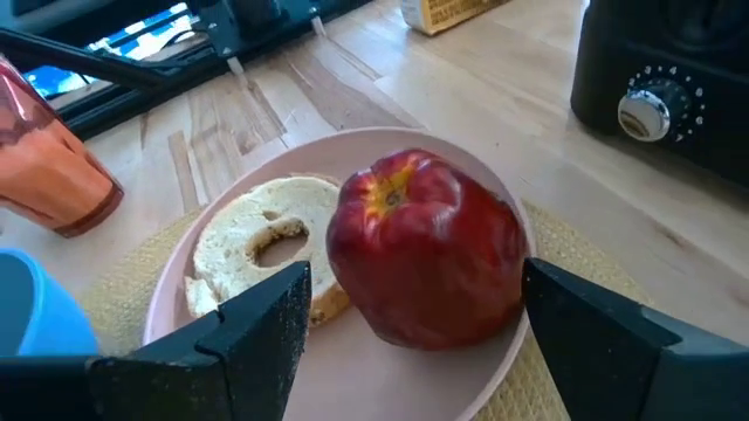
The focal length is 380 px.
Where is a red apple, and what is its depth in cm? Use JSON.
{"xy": [427, 244], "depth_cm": 11.4}
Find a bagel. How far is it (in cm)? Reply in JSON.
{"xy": [287, 206], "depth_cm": 22.5}
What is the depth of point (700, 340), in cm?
6.3
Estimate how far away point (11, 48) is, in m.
0.353
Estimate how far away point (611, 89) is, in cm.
20.8
